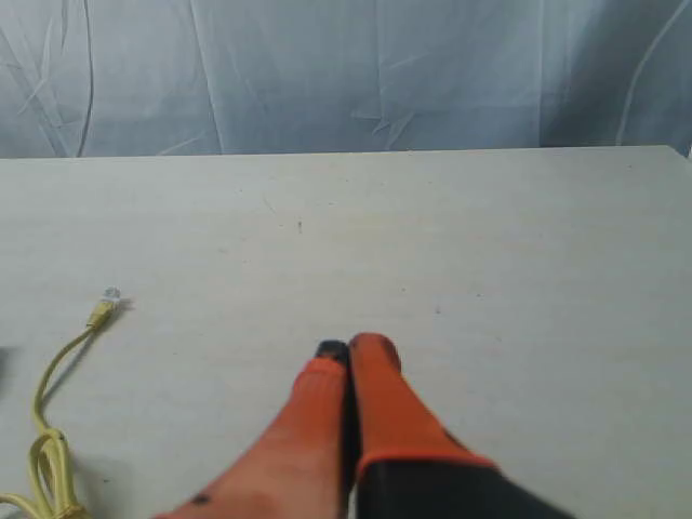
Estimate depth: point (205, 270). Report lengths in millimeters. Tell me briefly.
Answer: Point (205, 270) lies at roughly 477mm from the camera.
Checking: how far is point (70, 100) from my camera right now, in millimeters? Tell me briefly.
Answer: Point (70, 100) is at a depth of 822mm.
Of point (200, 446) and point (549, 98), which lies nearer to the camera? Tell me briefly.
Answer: Measured from the camera, the closer of point (200, 446) and point (549, 98) is point (200, 446).
